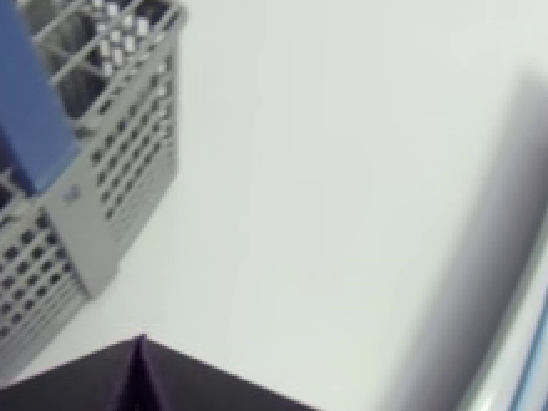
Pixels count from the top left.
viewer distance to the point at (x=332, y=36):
34.6cm.
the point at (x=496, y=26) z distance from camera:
37.6cm.
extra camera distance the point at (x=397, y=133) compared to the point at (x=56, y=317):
9.9cm.
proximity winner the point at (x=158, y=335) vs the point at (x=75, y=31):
The point at (x=75, y=31).
